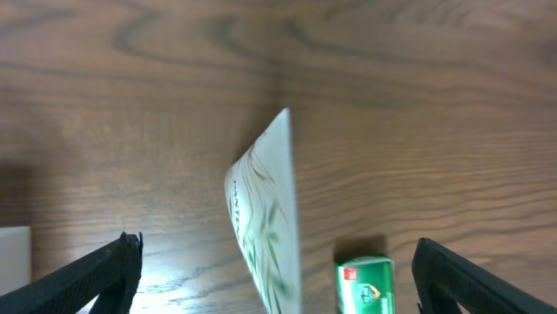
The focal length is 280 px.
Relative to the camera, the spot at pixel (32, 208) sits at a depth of 0.26m.
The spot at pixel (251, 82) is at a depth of 0.29m.
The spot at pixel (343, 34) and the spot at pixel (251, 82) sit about 0.11m from each other.
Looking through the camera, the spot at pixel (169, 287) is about 0.27m away.
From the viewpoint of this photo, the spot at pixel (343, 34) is 0.30m away.
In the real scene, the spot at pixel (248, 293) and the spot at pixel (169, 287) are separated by 0.08m, point to point.
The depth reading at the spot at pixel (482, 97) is 0.32m.
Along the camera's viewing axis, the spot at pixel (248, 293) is 0.28m out.
